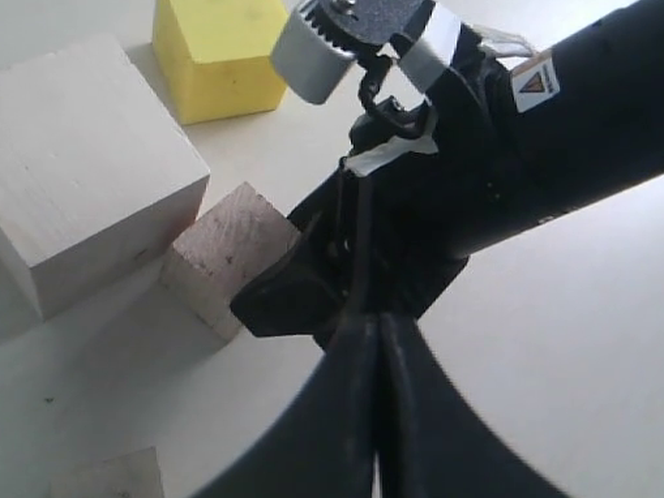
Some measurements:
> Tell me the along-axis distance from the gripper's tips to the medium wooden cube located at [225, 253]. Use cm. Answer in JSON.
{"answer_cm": 16.3}
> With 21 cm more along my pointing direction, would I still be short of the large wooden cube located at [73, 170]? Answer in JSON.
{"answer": false}
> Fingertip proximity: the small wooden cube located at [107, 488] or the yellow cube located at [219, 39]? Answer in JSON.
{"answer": "small wooden cube"}
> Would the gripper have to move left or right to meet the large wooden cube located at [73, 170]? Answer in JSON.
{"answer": "left"}
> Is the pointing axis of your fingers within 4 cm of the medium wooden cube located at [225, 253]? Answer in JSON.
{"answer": false}
